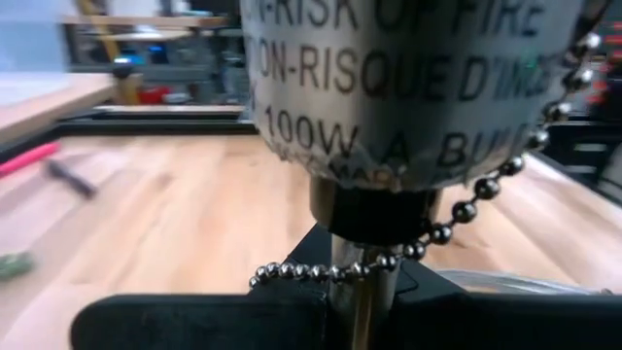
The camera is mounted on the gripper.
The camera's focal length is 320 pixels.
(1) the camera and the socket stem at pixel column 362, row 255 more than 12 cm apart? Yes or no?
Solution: no
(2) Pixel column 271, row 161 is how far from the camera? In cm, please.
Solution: 38.4
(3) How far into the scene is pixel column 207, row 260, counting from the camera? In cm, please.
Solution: 23.5
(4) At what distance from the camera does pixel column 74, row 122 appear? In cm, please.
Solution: 45.3
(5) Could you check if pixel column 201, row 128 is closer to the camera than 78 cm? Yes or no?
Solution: yes
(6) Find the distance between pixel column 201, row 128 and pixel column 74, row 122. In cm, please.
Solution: 18.3
